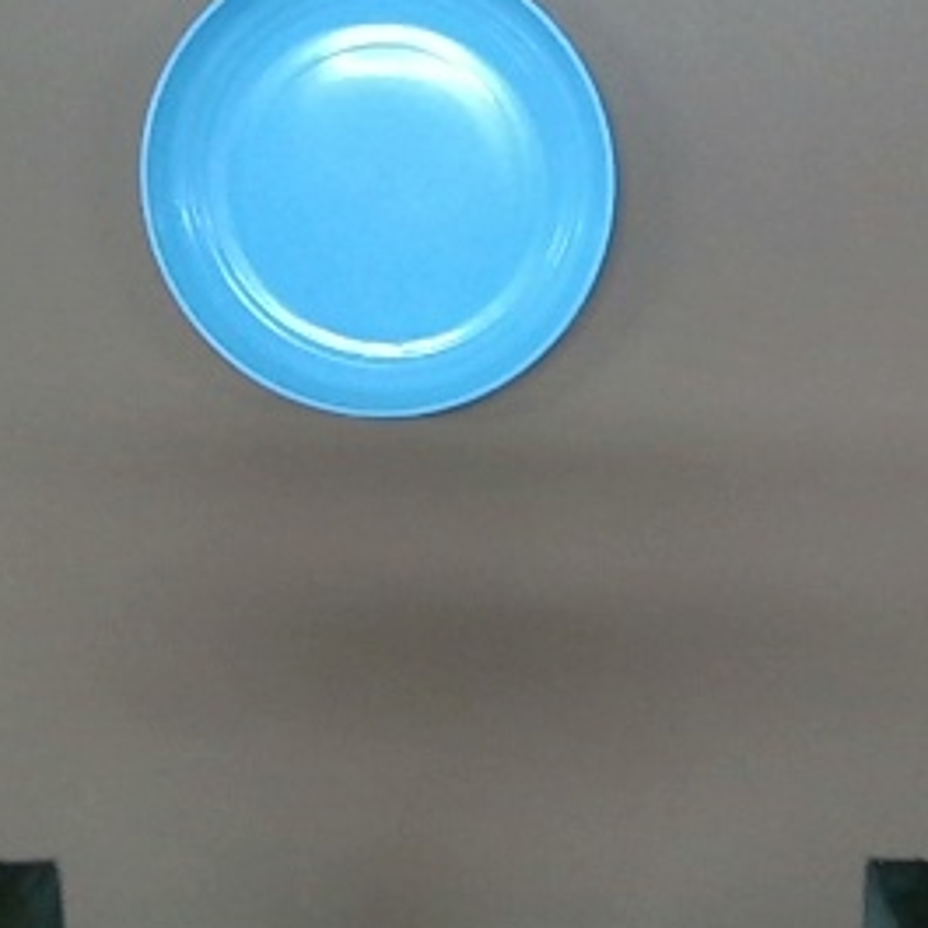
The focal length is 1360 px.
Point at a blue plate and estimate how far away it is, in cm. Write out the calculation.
Position in the image: (376, 159)
Opposite edges: (141, 178), (614, 178)
Size in the image = 614 - 141 = 473 px
Actual size ≈ 19.8 cm
Distance = focal length · actual size / size in the image = 1360 · 19.8 / 473 = 56.9 cm
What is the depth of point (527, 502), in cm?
61.8
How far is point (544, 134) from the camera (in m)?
0.578
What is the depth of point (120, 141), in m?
0.588
